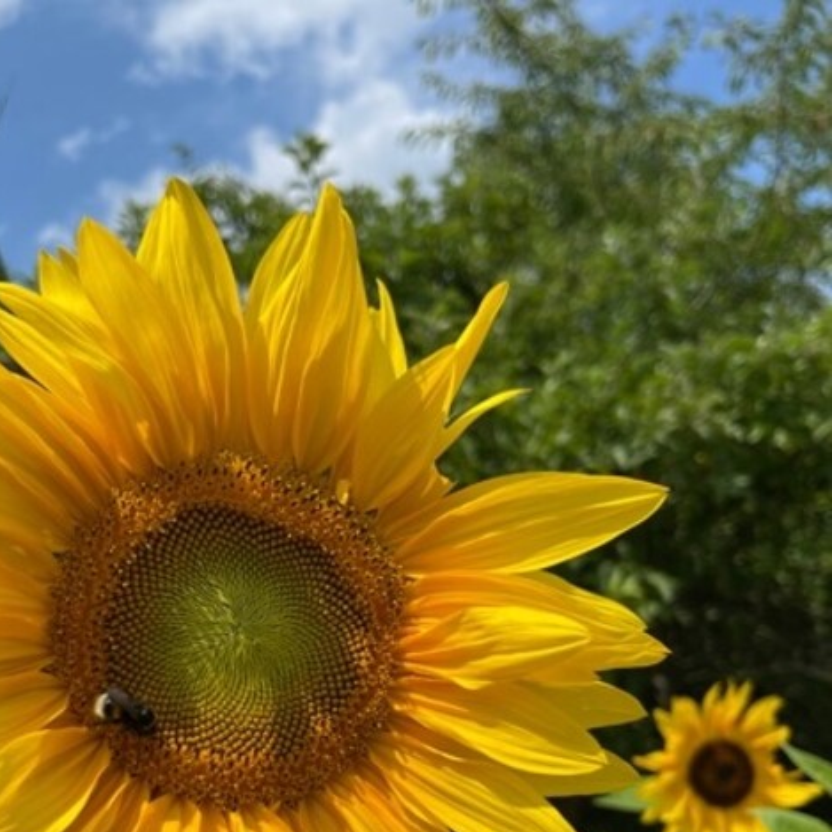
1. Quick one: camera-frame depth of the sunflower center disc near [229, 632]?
29.0 inches
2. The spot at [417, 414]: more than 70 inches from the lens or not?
Nope
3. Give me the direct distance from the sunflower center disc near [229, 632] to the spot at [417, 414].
3.7 inches
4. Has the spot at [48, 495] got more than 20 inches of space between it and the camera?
Yep
